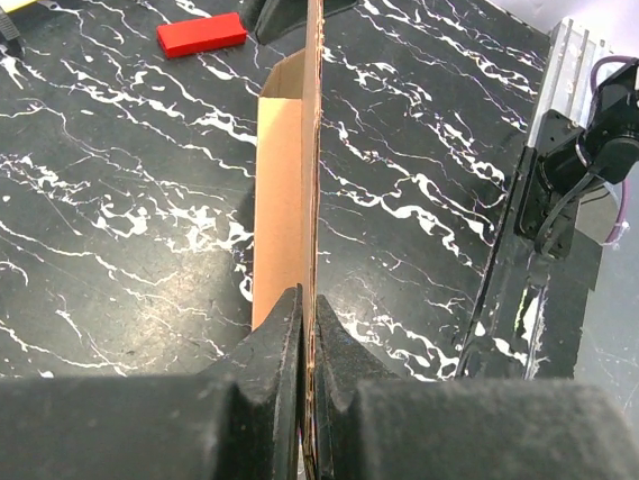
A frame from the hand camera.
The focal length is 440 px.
Operator: What's the camera depth reading for the spot at (x=477, y=121)? Write numbers in words.
Robot: Fifty-four centimetres.
Operator: I need to know: is the spot at (x=71, y=144) nearer the camera than the spot at (x=393, y=166) is? (Y/N)
Robot: Y.
Operator: Tell me: the spot at (x=526, y=356) or the spot at (x=70, y=179), which is nearer the camera?
Robot: The spot at (x=70, y=179).
Operator: What depth does the camera see the spot at (x=332, y=268) at? Write numbers in words.
Robot: Forty-one centimetres.
Operator: Distance of the spot at (x=71, y=144) relative to the spot at (x=393, y=166)? Write numbers in words.
Robot: Thirty-one centimetres.
Operator: From the camera, how far is the spot at (x=175, y=123)? Write numbers in words.
Robot: Forty-one centimetres.
